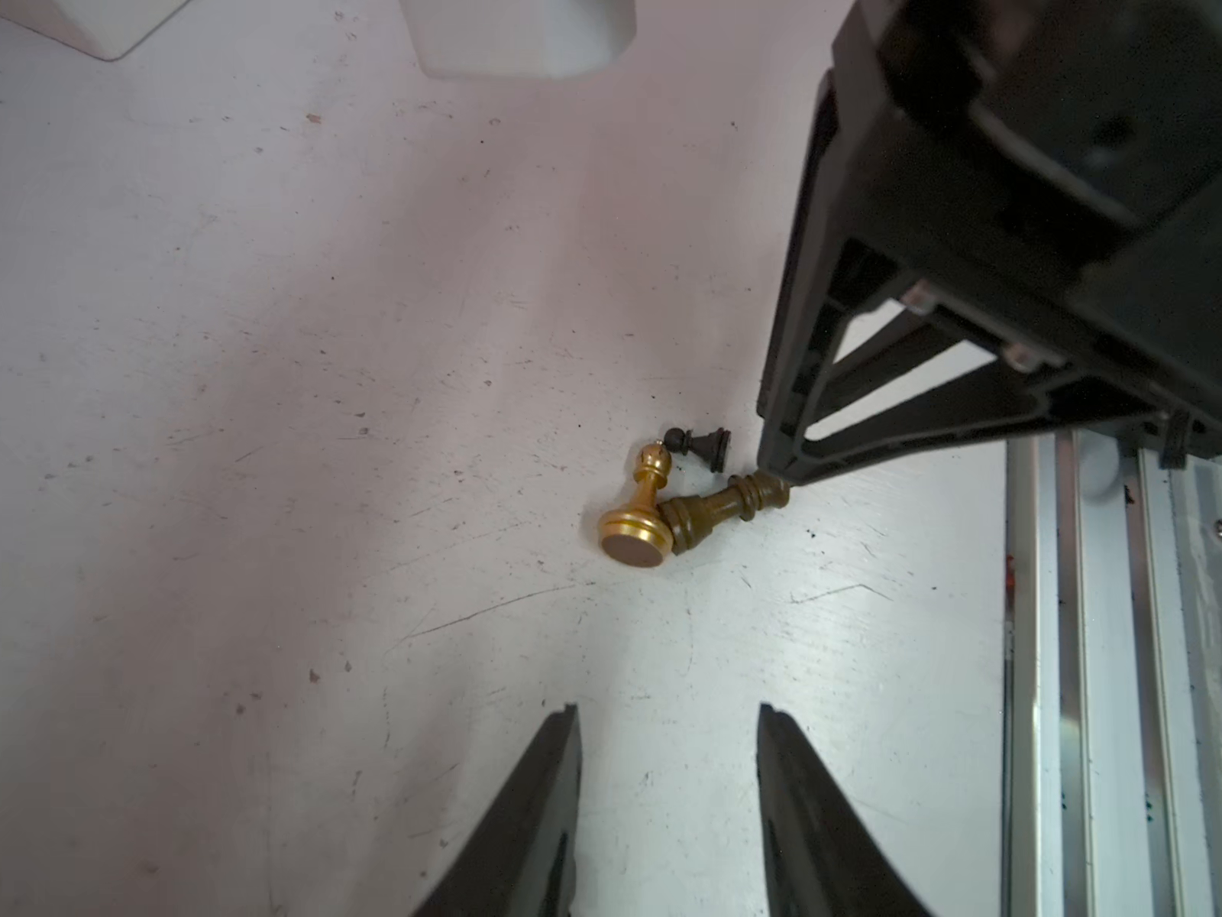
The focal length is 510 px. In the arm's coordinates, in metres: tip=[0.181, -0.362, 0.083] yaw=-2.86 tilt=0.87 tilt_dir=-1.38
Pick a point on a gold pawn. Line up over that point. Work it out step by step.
Gold pawn: pixel (633, 529)
Going straight down, the gripper lands at: (639, 715)
Offset right in the picture ≈ -0.005 m
Offset up in the picture ≈ 0.049 m
Picture right, in the arm's axes = (cos(yaw), sin(yaw)) = (cos(-2.86), sin(-2.86)) = (-0.961, -0.278)
Picture up, in the arm's axes = (-sin(yaw), cos(yaw)) = (0.278, -0.961)
Move = offset right × picture right + offset up × picture up = -0.005 × (-0.961, -0.278) + 0.049 × (0.278, -0.961) = (0.018, -0.046) m
Target = tip + move = (0.181, -0.362) + (0.018, -0.046) = (0.199, -0.408) m
Distance to move = √(0.018² + (-0.046)²) = 0.049 m
Lined up before the move (within 0.02 m)? 0.049 ≥ 0.02, so no
